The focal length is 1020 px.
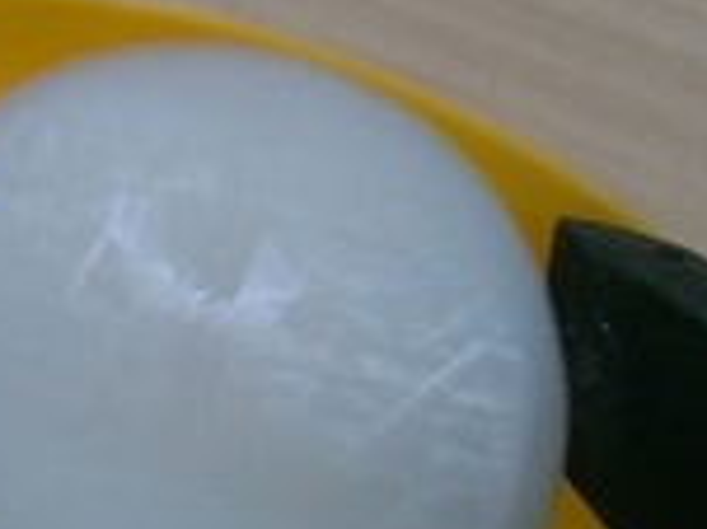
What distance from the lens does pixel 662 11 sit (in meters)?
0.19

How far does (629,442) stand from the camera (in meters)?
0.09

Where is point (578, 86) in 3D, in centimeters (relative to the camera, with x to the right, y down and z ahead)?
(3.6, -3.0, 18.4)

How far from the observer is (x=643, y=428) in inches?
3.56

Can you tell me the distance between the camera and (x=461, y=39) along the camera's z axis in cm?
18.3

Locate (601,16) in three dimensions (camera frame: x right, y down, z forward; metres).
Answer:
(0.041, -0.043, 0.191)

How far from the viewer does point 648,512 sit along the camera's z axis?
0.09 metres

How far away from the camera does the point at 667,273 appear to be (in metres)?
0.09

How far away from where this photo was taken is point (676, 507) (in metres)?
0.09

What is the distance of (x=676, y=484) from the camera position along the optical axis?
3.42 inches

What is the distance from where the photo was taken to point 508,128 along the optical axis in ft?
0.58
